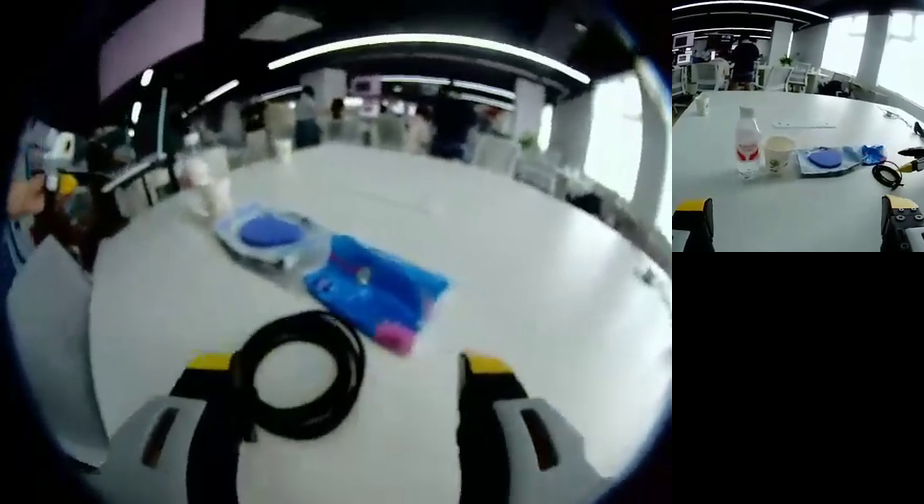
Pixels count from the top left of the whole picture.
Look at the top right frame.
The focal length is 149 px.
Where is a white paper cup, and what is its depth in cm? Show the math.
Position in the image: (779, 153)
Endpoints: (768, 170), (784, 137)
Apparent size = sqrt((784 - 768)^2 + (170 - 137)^2) = 37 px
Real size: about 9.1 cm
Distance = focal length * real size / apparent size = 149 * 9.1 / 37 = 36.6 cm
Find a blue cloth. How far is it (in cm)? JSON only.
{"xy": [871, 153], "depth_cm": 49.2}
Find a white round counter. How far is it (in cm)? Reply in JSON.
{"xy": [785, 244], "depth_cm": 21.3}
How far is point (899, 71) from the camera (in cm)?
197.8
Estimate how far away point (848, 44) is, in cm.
316.8
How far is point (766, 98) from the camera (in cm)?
92.7
